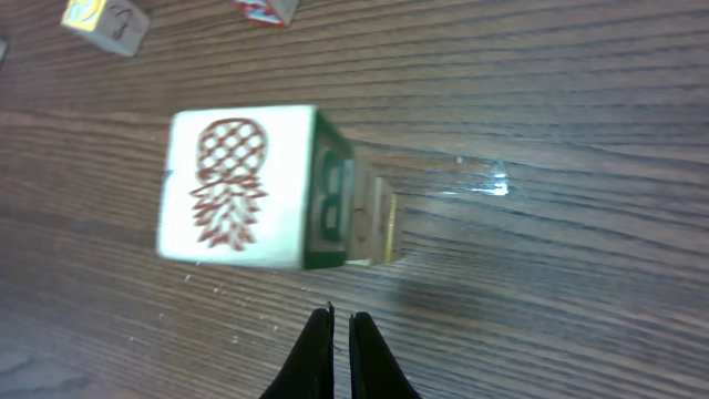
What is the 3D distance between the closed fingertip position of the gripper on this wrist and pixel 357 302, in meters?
0.085

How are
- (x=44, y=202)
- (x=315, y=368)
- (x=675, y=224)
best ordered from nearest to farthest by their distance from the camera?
(x=315, y=368) → (x=675, y=224) → (x=44, y=202)

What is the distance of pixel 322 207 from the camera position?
70mm

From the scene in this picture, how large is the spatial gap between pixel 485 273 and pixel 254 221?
0.131 m

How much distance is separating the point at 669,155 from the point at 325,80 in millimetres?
165

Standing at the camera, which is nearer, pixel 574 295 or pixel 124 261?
pixel 574 295

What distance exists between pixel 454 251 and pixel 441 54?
0.100 metres

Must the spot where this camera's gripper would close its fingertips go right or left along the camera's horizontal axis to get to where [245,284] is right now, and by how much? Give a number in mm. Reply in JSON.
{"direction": "left", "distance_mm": 57}

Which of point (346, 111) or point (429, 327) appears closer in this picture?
point (429, 327)

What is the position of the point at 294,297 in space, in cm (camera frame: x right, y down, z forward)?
(-3.0, 5.2, 18.7)

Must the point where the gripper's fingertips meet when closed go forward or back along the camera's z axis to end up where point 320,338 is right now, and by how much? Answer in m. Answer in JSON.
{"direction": "back", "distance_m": 0.019}

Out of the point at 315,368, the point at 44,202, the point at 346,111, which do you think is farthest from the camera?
the point at 44,202

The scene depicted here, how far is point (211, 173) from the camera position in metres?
0.067

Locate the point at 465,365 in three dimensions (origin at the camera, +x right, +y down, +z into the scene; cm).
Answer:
(5.2, 7.5, 16.1)

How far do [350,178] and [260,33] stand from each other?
0.564 feet

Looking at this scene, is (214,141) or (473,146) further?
(473,146)

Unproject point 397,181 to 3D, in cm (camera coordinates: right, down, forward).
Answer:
(2.3, -0.8, 18.2)

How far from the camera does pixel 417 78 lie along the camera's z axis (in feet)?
0.614

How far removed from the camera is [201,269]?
204mm

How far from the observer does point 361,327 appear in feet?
0.265

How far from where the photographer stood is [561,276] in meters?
0.156

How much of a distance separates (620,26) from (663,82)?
0.032 metres

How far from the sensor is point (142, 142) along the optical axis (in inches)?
9.07

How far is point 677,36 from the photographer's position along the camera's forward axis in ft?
0.517

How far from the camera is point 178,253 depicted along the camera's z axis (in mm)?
67

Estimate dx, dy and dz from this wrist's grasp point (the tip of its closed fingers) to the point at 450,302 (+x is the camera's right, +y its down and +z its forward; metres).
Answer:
(0.046, 0.013, 0.072)

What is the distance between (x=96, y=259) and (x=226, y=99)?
13.1cm
